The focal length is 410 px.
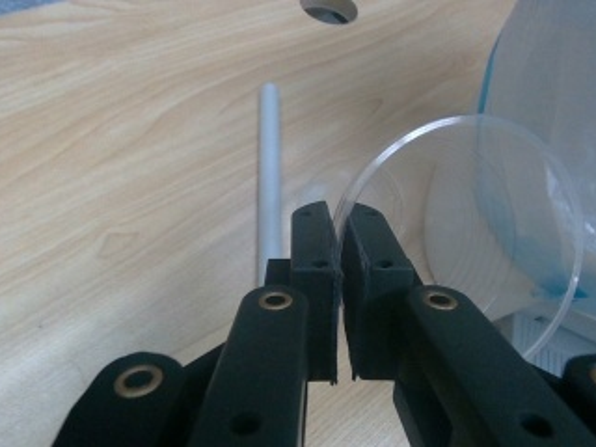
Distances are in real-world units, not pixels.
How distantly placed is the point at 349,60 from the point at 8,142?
230mm

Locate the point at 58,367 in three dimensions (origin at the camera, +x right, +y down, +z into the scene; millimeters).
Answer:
(-101, 61, 169)

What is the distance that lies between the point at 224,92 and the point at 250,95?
17 mm

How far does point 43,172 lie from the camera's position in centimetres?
21.4

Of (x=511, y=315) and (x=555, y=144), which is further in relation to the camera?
(x=511, y=315)

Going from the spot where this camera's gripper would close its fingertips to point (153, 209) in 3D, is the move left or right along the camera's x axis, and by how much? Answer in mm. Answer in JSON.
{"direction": "left", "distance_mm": 86}

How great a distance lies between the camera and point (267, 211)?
220mm

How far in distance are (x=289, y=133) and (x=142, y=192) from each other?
0.098 metres

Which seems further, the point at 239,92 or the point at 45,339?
the point at 239,92

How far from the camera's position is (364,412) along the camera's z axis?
182 millimetres

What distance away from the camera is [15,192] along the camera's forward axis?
0.205 m

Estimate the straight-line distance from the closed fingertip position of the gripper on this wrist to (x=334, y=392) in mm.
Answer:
100

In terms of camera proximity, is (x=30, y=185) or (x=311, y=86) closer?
(x=30, y=185)

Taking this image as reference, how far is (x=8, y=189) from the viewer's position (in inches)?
8.09

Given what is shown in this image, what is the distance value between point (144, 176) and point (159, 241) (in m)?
0.042

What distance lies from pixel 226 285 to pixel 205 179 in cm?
6.5

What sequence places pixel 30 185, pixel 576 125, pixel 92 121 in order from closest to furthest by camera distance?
pixel 576 125 → pixel 30 185 → pixel 92 121

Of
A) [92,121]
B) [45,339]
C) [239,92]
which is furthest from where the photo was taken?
[239,92]

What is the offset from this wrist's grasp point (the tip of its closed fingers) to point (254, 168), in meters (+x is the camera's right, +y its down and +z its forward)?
(-0.035, -0.040, 0.126)

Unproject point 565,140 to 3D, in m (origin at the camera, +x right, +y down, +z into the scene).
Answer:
(0.073, -0.023, 0.111)

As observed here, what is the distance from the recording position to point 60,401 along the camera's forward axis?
6.42 inches

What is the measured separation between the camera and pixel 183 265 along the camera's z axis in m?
0.202

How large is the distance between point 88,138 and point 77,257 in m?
0.075

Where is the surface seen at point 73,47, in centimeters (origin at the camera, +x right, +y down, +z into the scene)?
(-14.7, -11.6, 26.3)

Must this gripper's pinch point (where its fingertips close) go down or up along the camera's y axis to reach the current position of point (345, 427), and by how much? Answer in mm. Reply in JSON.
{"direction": "down", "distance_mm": 82}

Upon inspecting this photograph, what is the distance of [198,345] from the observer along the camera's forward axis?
18.4 centimetres

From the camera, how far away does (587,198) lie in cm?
11.2
